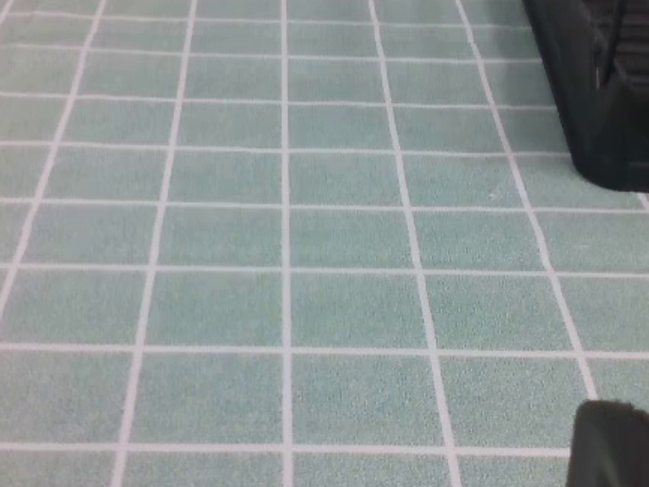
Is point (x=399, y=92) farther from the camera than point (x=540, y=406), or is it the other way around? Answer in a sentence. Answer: Measured from the camera, the farther of point (x=399, y=92) and point (x=540, y=406) is point (x=399, y=92).
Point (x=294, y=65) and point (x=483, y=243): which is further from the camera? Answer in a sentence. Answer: Between point (x=294, y=65) and point (x=483, y=243), the one lying at greater depth is point (x=294, y=65).
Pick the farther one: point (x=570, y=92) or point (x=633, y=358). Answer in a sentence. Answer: Comparing how far point (x=570, y=92) and point (x=633, y=358) are from the camera, the farther is point (x=570, y=92).
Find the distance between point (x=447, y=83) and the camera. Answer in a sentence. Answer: Seen from the camera, point (x=447, y=83) lies at a depth of 46.8cm.
